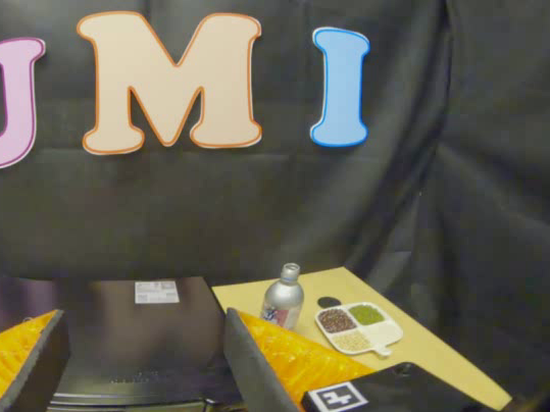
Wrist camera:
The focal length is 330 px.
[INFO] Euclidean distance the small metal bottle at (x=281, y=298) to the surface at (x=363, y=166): 50 cm
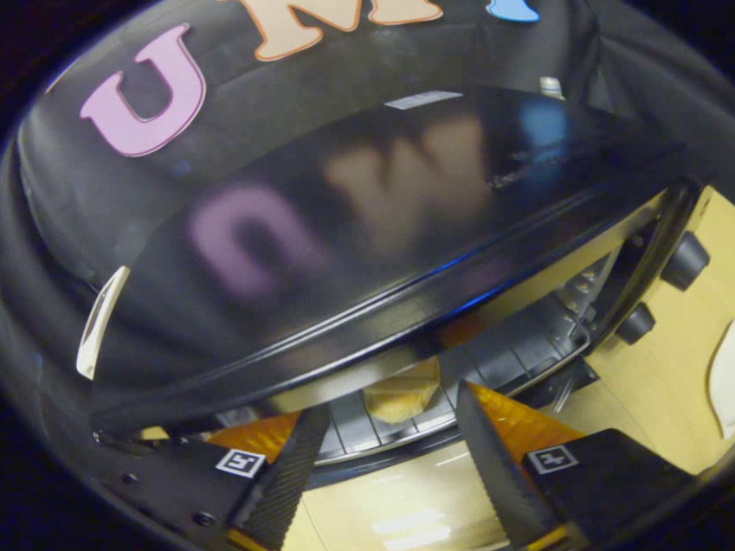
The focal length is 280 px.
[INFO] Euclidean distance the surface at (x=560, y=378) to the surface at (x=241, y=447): 23 cm
